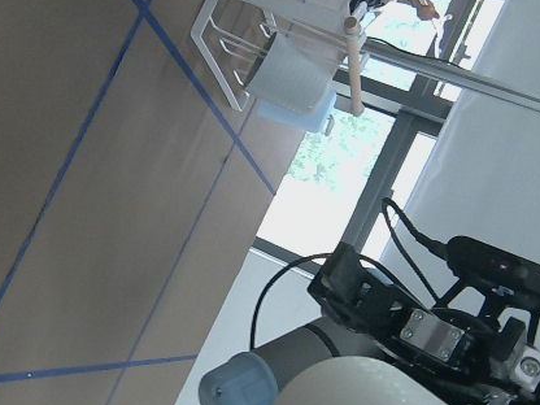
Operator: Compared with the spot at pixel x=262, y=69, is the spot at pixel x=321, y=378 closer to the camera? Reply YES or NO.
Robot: YES
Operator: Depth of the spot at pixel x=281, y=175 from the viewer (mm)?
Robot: 1339 mm
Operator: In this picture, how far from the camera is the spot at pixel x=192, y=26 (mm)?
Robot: 692 mm
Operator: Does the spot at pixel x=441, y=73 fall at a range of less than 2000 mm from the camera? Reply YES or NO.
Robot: YES
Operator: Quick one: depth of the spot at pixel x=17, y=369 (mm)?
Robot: 623 mm
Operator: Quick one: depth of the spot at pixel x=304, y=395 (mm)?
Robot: 189 mm
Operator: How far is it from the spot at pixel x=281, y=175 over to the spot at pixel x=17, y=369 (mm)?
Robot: 809 mm
